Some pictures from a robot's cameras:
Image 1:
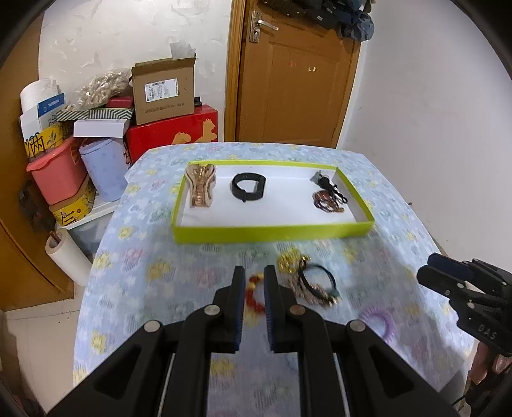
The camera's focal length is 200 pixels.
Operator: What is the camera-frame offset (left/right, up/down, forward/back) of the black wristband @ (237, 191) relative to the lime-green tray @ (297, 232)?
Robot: Left 0.079 meters, up 0.057 meters, forward 0.056 meters
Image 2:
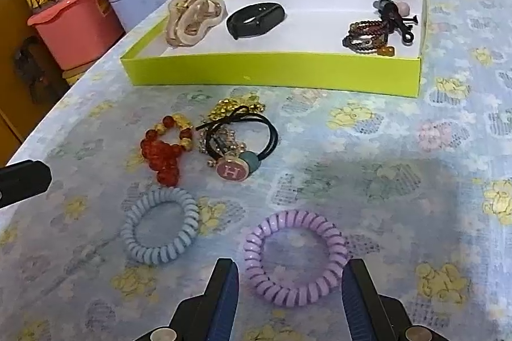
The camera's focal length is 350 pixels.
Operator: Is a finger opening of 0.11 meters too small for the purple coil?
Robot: Nope
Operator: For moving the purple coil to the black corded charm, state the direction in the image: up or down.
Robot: Up
